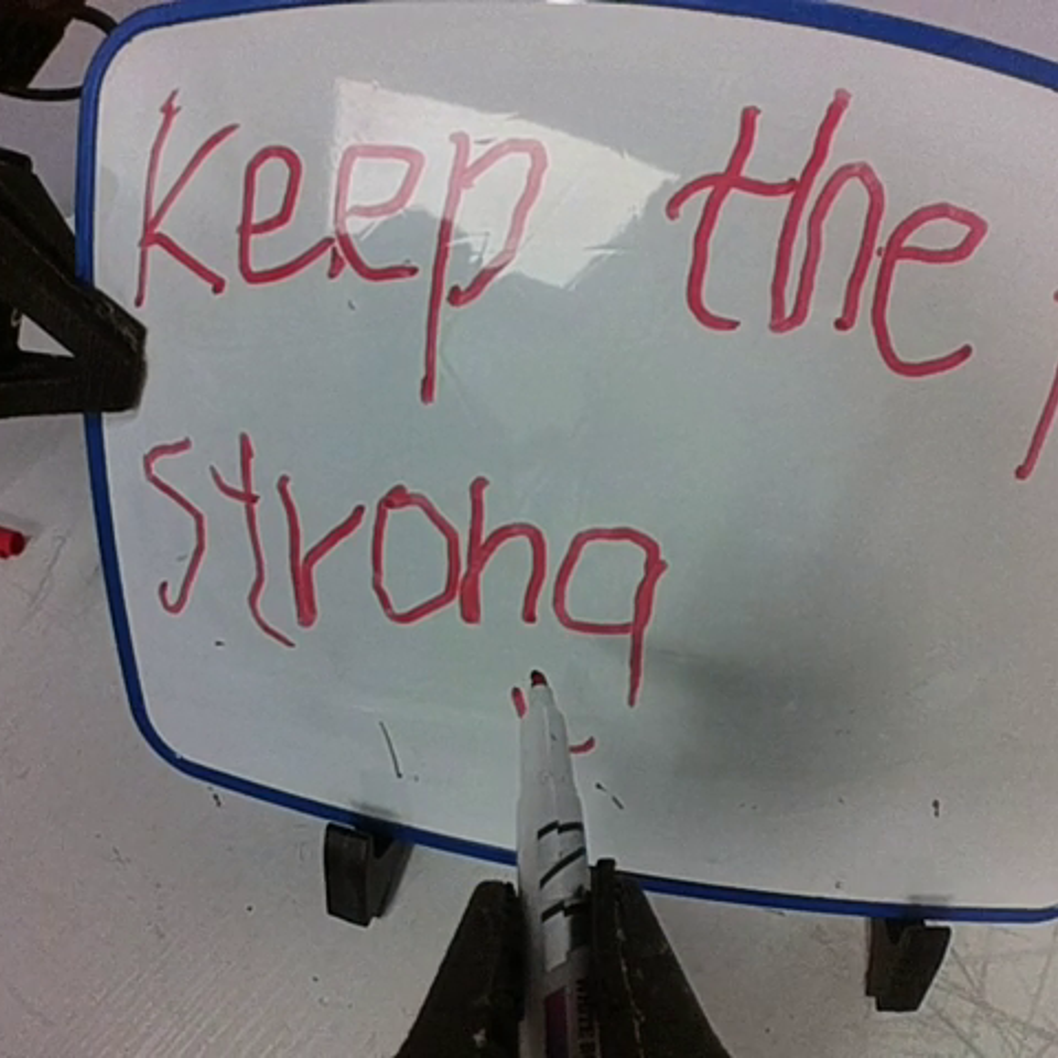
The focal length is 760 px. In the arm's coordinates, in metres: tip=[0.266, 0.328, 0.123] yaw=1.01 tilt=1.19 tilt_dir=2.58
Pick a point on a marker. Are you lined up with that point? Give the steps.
Marker: pixel (560, 1026)
Going straight down, the gripper lands at: (567, 916)
Error right in the picture ≈ -0.002 m
Error up in the picture ≈ -0.016 m
Picture right, in the arm's axes = (cos(yaw), sin(yaw)) = (cos(1.01), sin(1.01)) = (0.532, 0.847)
Picture up, in the arm's axes = (-sin(yaw), cos(yaw)) = (-0.847, 0.532)
Move = error right × picture right + error up × picture up = -0.002 × (0.532, 0.847) + (-0.016) × (-0.847, 0.532) = (0.012, -0.010) m
Target = tip + move = (0.266, 0.328) + (0.012, -0.010) = (0.278, 0.318) m
Distance to move = √(0.012² + (-0.010)²) = 0.016 m
Lined up (within 0.02 m)? 0.016 < 0.02, so yes
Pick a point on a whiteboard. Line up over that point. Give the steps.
Whiteboard: pixel (792, 386)
Going straight down, the gripper lands at: (567, 916)
Error right in the picture ≈ 0.041 m
Error up in the picture ≈ 0.083 m
Picture right, in the arm's axes = (cos(yaw), sin(yaw)) = (cos(1.01), sin(1.01)) = (0.532, 0.847)
Picture up, in the arm's axes = (-sin(yaw), cos(yaw)) = (-0.847, 0.532)
Move = error right × picture right + error up × picture up = 0.041 × (0.532, 0.847) + 0.083 × (-0.847, 0.532) = (-0.048, 0.079) m
Target = tip + move = (0.266, 0.328) + (-0.048, 0.079) = (0.218, 0.407) m
Distance to move = √((-0.048)² + 0.079²) = 0.092 m
Lined up to begin with (within 0.02 m)? 0.092 ≥ 0.02, so no
